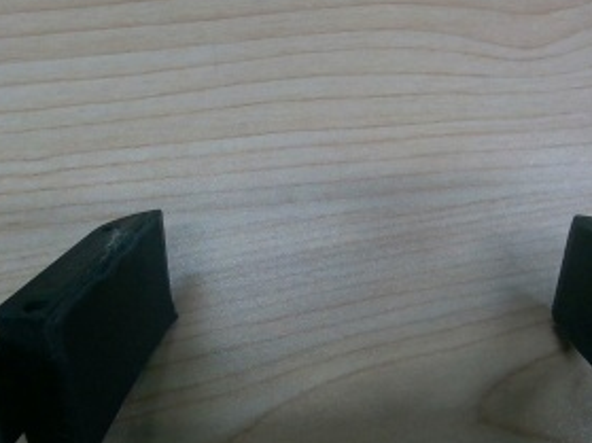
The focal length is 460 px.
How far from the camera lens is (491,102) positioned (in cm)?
12.2

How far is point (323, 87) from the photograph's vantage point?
12.7cm

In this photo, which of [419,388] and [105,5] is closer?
[419,388]

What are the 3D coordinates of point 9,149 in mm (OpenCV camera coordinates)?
(-74, -19, 123)

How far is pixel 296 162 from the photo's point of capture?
4.61 inches

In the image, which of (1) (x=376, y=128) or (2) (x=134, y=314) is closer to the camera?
(2) (x=134, y=314)

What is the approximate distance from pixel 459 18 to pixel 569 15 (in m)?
0.03

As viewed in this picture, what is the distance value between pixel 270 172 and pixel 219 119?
0.02 meters

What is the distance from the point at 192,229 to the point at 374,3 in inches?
3.58

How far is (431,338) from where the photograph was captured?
0.314 feet

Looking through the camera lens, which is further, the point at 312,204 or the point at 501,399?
the point at 312,204

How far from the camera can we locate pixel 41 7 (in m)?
0.15

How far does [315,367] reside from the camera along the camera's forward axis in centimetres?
9.5

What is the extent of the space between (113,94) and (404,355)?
0.10m

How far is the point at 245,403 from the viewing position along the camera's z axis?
9.2 cm

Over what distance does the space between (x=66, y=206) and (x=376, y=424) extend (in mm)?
87

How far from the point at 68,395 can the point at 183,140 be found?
2.91 inches

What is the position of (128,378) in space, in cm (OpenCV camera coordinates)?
(-2.7, 2.6, 7.6)

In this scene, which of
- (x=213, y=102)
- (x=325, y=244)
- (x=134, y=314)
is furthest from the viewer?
(x=213, y=102)

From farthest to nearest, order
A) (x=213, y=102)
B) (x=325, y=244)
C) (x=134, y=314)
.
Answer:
1. (x=213, y=102)
2. (x=325, y=244)
3. (x=134, y=314)

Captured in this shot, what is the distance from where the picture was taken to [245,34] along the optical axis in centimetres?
13.8

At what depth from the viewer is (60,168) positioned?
0.394 ft

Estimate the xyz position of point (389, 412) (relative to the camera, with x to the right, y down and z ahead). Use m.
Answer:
(0.019, 0.038, 0.090)
